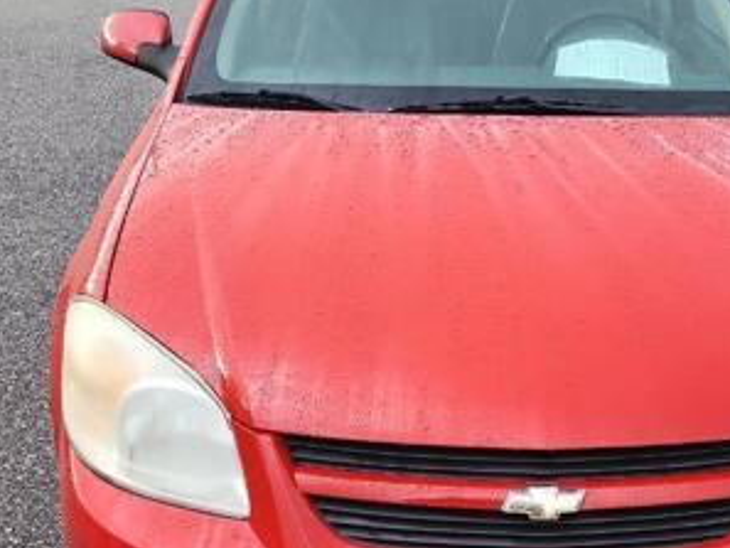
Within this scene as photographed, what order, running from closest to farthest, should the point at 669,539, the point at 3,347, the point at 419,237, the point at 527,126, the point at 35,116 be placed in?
the point at 669,539 → the point at 419,237 → the point at 527,126 → the point at 3,347 → the point at 35,116

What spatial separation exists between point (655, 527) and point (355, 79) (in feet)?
4.66

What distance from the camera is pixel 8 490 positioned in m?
2.90

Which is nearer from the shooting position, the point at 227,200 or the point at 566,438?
the point at 566,438

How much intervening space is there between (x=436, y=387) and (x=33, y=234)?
3348mm

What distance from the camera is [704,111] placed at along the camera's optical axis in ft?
8.25

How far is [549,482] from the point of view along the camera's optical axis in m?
1.60

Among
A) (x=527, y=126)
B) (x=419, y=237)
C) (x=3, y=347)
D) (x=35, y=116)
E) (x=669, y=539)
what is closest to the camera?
(x=669, y=539)

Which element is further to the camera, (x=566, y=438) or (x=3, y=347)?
(x=3, y=347)

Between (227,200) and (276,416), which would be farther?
(227,200)

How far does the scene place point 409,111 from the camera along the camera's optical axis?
2.51 metres

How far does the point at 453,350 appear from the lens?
5.64 ft

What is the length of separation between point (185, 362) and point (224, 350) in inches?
2.6

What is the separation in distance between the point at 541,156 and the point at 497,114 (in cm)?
24

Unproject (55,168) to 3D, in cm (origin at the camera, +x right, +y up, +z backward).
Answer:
(-153, 52, -548)

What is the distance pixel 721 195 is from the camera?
6.98 ft

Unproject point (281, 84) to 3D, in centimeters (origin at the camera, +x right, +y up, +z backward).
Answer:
(-20, 46, -262)

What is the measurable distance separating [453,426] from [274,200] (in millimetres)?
722

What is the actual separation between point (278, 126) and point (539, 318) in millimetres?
922

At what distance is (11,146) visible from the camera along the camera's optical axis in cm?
588

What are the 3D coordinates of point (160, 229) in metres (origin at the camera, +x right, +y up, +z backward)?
(-0.39, 0.08, -2.09)

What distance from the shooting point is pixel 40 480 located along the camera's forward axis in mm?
2945

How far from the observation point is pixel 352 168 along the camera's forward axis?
7.39ft
